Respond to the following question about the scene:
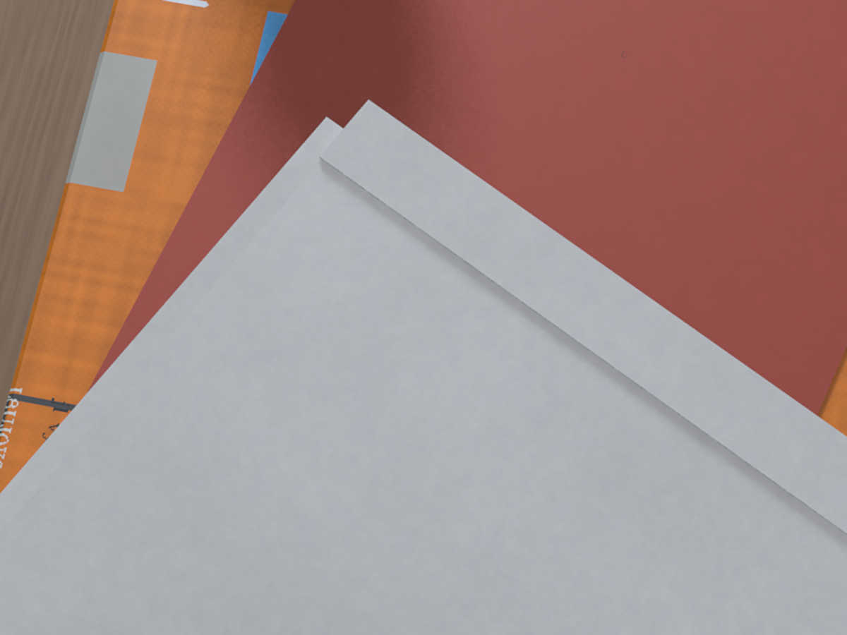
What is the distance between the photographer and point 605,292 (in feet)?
1.293

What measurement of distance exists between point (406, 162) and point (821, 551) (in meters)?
0.087

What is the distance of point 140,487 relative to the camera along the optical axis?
38.5 cm

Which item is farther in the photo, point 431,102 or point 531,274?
point 431,102

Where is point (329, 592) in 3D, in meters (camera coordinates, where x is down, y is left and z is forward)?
(0.040, 0.014, 0.379)

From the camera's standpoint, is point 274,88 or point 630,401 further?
point 274,88

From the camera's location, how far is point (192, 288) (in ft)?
1.298

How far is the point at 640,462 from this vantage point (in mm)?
385

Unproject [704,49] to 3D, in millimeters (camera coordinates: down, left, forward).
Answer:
(-99, -104, 962)

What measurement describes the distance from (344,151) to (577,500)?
66 mm

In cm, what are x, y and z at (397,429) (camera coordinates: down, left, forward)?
(1.7, 0.4, 38.7)

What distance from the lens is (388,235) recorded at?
39.8cm

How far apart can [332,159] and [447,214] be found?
20mm

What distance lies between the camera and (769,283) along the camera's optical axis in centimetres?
92.9

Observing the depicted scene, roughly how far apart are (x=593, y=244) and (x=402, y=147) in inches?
21.12

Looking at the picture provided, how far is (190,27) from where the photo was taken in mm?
970

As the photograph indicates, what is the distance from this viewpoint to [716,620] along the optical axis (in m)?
0.377

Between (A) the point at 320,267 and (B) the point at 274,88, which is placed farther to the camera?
(B) the point at 274,88

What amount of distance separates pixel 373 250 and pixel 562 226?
0.544 metres

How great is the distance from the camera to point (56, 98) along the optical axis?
1.996 metres
